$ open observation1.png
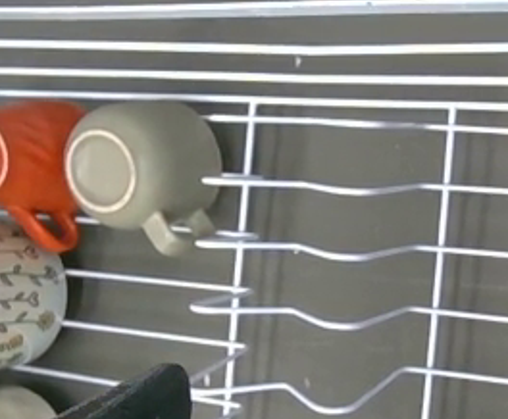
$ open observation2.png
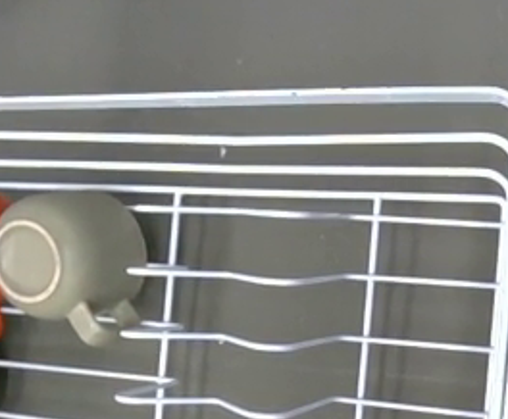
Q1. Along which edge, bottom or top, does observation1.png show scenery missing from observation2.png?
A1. Bottom.

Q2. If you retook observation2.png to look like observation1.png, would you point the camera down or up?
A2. Down.

